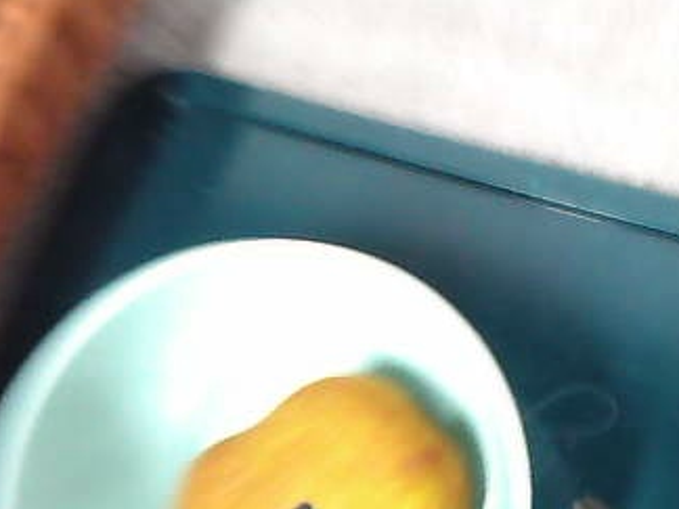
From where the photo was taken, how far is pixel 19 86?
0.899 feet

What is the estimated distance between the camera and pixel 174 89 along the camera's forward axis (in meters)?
0.308

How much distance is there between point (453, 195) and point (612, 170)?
45mm

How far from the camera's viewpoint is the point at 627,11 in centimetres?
27.5

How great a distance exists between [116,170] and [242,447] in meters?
0.117

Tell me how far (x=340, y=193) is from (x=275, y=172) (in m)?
0.022

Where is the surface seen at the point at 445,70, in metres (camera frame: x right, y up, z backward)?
(0.032, 0.056, -0.286)

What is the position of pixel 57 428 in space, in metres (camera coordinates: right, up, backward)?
(-0.064, -0.040, -0.224)

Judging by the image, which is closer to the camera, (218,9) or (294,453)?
(294,453)

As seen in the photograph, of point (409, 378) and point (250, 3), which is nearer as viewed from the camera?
point (409, 378)

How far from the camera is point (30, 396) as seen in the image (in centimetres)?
22.2

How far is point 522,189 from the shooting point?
261mm

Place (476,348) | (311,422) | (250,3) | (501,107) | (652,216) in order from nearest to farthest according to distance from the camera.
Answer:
1. (476,348)
2. (311,422)
3. (652,216)
4. (501,107)
5. (250,3)

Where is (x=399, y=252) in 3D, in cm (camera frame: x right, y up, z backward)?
(1.7, 0.1, -27.0)

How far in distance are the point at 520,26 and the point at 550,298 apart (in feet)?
0.283

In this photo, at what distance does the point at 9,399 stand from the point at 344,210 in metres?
0.114

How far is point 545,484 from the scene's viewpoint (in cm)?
23.7

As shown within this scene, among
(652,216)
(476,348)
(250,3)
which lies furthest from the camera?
(250,3)

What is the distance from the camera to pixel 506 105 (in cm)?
27.6

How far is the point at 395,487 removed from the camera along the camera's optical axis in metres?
0.209

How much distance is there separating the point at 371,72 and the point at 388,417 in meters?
0.120

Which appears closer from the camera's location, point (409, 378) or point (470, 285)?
point (409, 378)

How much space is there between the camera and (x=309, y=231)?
28.1 cm
